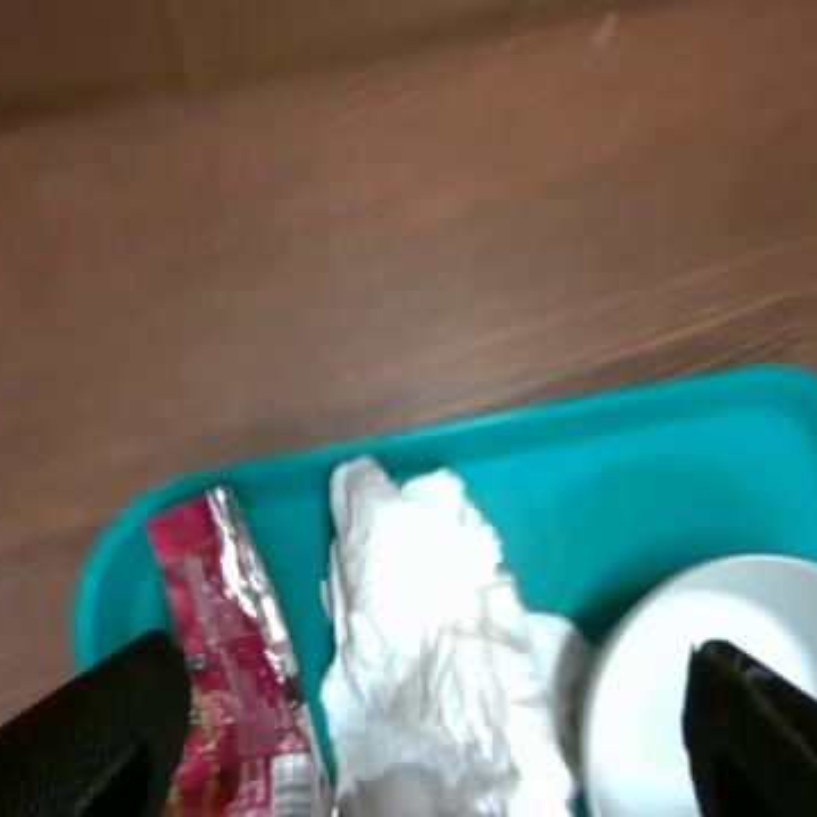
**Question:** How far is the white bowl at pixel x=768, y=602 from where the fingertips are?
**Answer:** 8.0 inches.

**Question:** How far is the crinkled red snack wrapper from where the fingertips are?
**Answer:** 6.9 inches.

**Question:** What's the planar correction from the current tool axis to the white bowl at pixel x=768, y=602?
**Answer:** Right 4.6 inches and down 4.0 inches.

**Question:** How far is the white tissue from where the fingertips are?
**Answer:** 5.8 inches.

